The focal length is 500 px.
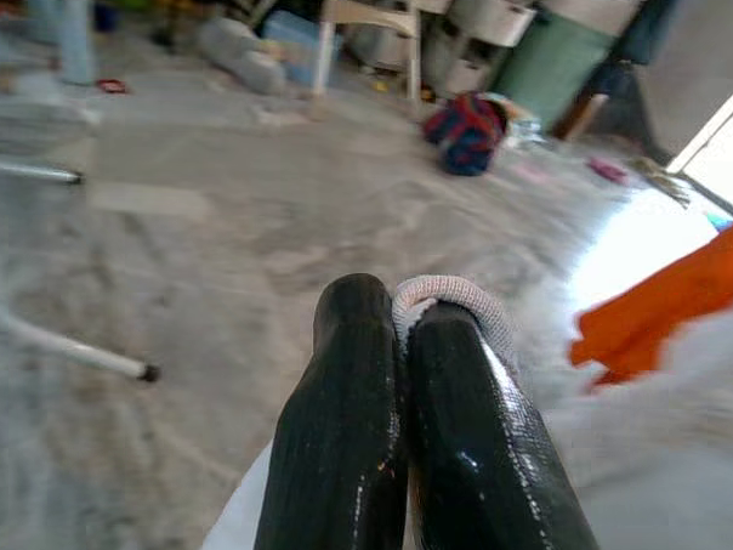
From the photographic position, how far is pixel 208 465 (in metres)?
0.803

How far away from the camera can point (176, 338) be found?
3.064 feet

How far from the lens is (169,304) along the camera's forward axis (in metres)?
0.981

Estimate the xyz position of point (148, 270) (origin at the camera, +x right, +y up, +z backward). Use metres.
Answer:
(-0.458, 0.010, -1.025)

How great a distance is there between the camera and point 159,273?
102.8cm

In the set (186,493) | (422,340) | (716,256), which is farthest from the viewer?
(186,493)

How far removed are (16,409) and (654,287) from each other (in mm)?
948

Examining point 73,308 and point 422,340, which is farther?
point 73,308

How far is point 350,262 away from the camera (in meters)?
1.276

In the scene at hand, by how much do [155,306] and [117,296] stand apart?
0.074m

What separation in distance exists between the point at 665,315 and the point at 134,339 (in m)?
0.851

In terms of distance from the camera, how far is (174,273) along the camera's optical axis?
3.418ft

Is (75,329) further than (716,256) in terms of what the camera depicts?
Yes

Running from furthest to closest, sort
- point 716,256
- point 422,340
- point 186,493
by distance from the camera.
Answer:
point 186,493 > point 716,256 > point 422,340

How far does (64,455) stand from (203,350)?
27.5 cm

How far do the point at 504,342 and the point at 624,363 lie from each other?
62.8 centimetres

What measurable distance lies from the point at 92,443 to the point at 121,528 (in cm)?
14.1

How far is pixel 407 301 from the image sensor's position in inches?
3.20

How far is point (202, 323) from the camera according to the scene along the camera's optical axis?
976mm

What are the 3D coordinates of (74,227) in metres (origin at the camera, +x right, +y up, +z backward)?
(-0.621, 0.101, -1.031)

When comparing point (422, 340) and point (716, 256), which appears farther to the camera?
point (716, 256)

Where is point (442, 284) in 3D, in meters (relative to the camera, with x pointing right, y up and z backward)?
(0.013, -0.002, -0.085)

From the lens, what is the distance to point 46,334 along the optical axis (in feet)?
2.512
